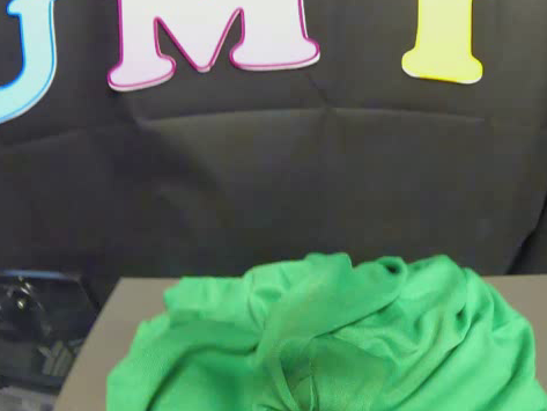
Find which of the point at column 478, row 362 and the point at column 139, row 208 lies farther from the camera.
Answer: The point at column 139, row 208
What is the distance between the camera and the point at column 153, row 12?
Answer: 531 mm
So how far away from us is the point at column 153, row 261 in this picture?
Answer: 755 mm
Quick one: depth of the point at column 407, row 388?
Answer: 135 mm
